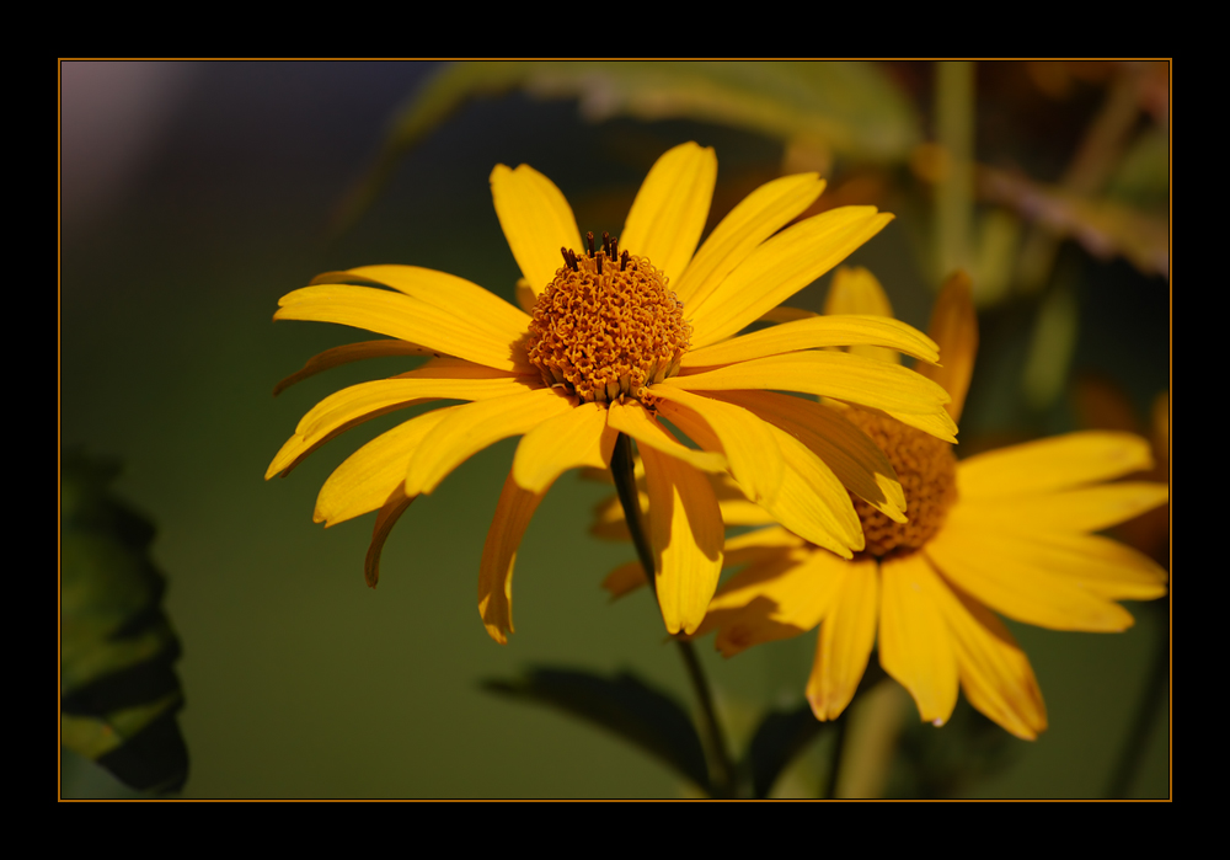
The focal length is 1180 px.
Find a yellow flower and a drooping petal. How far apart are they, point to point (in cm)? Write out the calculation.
Yellow flower: pixel (620, 369), depth ≈ 12.1 cm
Drooping petal: pixel (837, 384), depth ≈ 11.1 cm
Difference in the image plane ≈ 2.0 cm
Depth difference = 12.1 - 11.1 = 1.0 cm
Straight-line distance = √(difference in the image plane² + depth difference²) = √(2.0² + 1.0²) = 2.2 cm
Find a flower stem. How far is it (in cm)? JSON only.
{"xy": [683, 645], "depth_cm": 12.3}
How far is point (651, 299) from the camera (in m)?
0.12
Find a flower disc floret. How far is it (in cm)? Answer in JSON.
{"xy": [607, 326], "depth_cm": 12.1}
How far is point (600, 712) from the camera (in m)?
0.14
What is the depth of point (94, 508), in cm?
14.4
